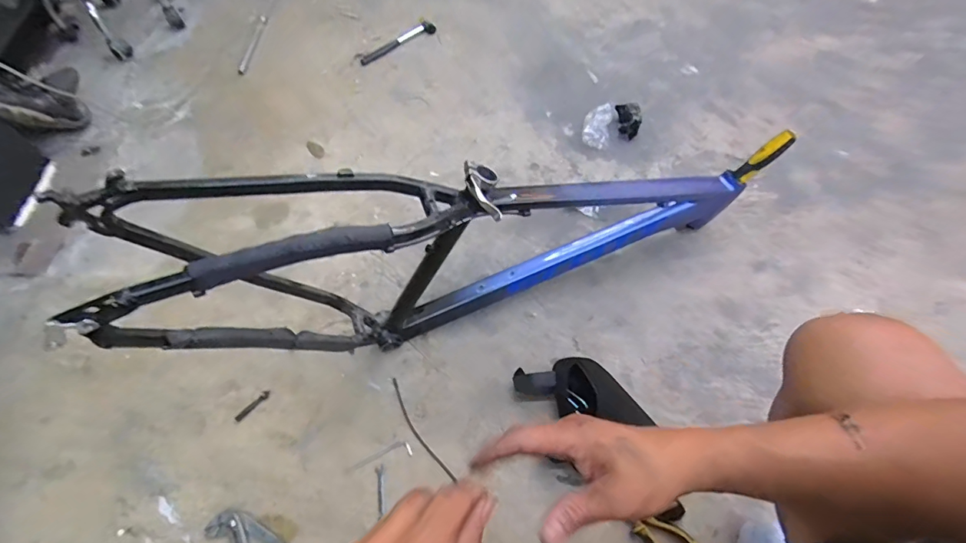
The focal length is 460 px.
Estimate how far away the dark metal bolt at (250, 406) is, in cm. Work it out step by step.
Edges: (235, 421), (270, 390)
Actual size ≈ 8.5 cm
Apparent size = √((270 − 235)² + (421 − 390)²) = 47 px
Depth = focal length × actual size / apparent size = 460 × 8.5 / 47 = 83.2 cm
